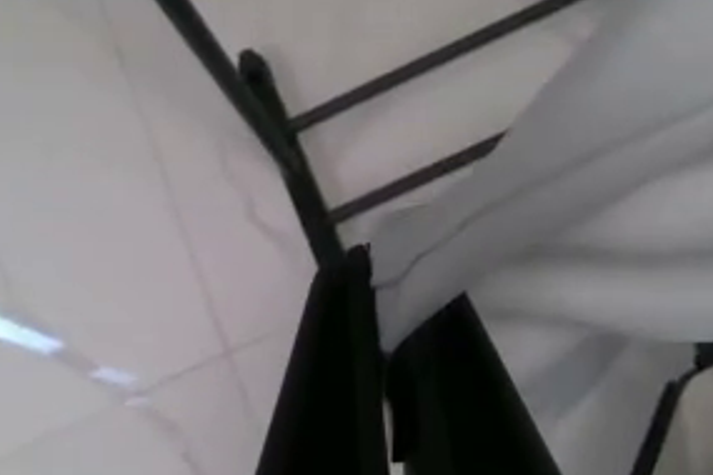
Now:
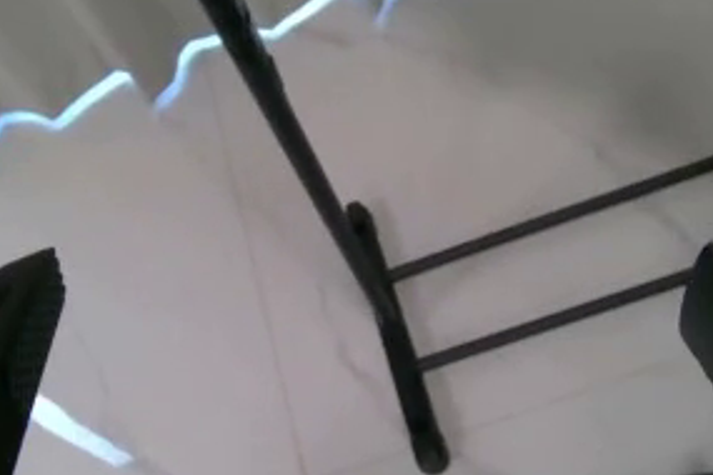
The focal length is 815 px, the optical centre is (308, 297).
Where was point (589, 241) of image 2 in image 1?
[496, 69]
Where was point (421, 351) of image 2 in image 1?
[332, 202]
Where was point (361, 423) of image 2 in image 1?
[277, 283]
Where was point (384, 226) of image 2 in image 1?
[281, 73]
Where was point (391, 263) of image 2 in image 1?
[292, 112]
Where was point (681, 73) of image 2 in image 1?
out of view
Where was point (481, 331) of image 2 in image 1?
[392, 175]
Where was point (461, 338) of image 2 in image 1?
[373, 185]
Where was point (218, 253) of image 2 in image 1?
[108, 120]
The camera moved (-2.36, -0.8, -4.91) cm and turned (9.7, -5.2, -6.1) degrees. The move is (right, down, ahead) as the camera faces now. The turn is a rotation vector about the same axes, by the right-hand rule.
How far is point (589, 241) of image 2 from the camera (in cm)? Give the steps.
In image 1: (496, 69)
Lens distortion: small
Corrected for the turn = (496, 69) rotated by (-9.7, 5.2, 6.1) degrees = (585, 233)
Parallax in y = 233 − 241 = -8 px, too small to triangulate
Depth ≈ 111.1 cm
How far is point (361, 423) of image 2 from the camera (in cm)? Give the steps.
In image 1: (277, 283)
Lens distortion: small
Corrected for the turn = (277, 283) rotated by (-9.7, 5.2, 6.1) degrees = (345, 423)
Parallax in x = 345 − 361 = -16 px
Pixels from centre = 345 − 308 = 37 px
Depth = (focal length × move right − pixels from centre × move ahead) / parallax = (815 × (-2.36) − 37 × (-4.91)) / (-16) = (-1923.4 − (-181.67)) / (-16) = -1741.73 / (-16) = 108.9 cm
